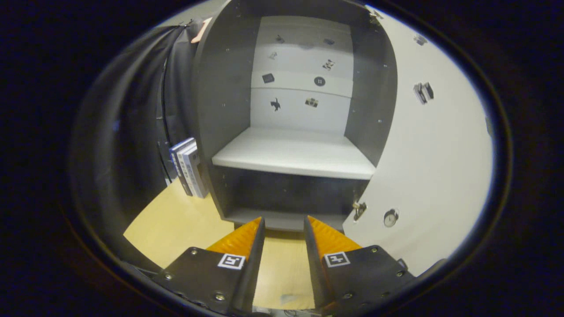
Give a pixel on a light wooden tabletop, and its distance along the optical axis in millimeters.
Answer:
(176, 224), 377 millimeters

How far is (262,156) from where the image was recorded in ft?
0.894

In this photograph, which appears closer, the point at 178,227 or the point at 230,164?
the point at 230,164

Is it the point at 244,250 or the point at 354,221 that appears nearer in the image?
the point at 244,250

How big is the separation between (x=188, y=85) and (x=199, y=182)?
508 millimetres

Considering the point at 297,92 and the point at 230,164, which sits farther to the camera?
the point at 297,92

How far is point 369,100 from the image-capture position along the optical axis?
281mm

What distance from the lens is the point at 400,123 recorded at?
0.556 feet

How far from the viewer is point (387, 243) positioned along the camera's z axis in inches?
6.14

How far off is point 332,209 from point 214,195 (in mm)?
324

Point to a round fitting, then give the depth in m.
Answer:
(390,217), 0.174 m

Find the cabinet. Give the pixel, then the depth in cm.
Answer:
[220, 101], 25.3 cm

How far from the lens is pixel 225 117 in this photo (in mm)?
292

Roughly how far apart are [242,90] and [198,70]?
20.8 cm

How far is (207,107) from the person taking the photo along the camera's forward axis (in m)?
0.216

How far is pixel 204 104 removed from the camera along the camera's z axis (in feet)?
0.674

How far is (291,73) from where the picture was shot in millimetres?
384

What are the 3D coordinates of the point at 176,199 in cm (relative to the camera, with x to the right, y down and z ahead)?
(-48.0, 17.7, 48.7)

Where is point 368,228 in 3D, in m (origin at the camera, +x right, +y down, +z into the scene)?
(0.167, 0.147, 0.227)

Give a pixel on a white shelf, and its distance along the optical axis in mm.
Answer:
(295, 156), 286 mm

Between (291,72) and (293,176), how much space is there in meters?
0.426
